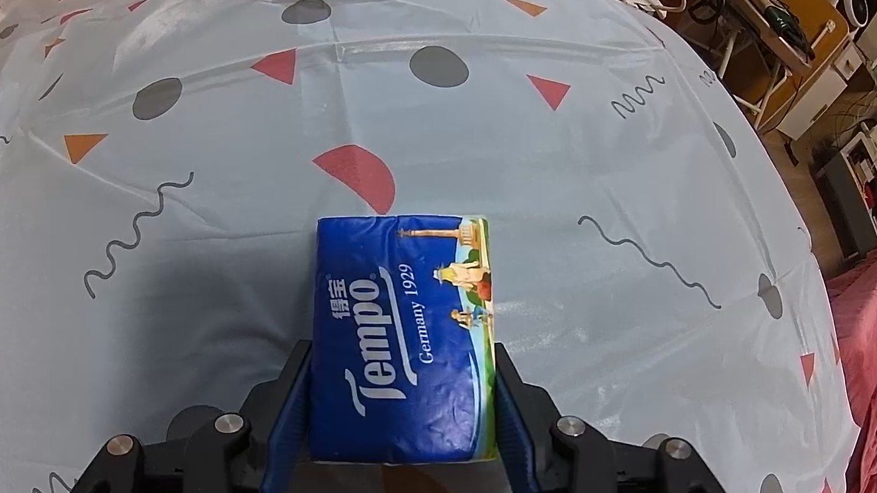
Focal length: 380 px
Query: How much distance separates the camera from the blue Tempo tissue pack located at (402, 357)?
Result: Measured from the camera, the blue Tempo tissue pack located at (402, 357) is 9.8 centimeters away.
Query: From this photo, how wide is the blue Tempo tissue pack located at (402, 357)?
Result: Side to side, the width of the blue Tempo tissue pack located at (402, 357) is about 4.9 centimeters.
